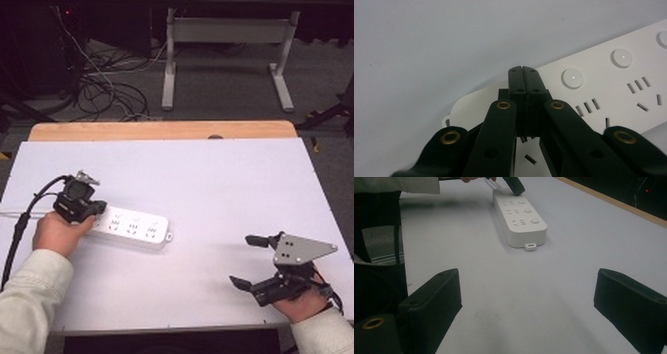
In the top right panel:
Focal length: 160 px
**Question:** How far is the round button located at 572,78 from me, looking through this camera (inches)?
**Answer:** ~4.5 in

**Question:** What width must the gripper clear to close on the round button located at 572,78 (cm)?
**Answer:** ~1.6 cm

